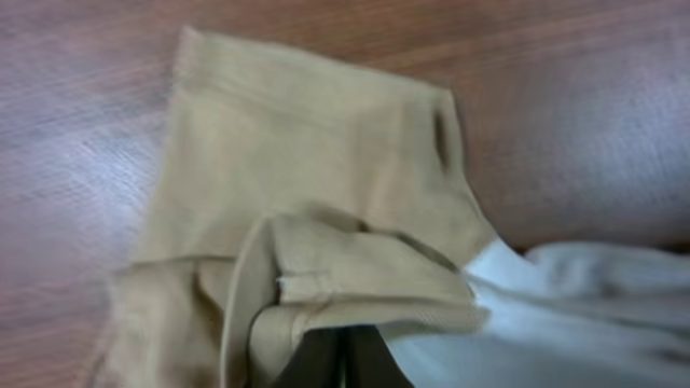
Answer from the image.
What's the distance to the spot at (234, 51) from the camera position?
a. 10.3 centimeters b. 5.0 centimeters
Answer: a.
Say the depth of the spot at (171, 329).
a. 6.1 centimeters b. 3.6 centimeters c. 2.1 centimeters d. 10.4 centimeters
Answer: d.
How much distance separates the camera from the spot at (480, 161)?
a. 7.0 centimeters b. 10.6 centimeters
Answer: b.
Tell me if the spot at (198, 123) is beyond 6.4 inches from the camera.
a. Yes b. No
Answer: b.
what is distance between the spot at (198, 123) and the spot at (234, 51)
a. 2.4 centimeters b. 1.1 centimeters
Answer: a.
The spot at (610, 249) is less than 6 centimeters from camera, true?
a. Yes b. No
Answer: b.
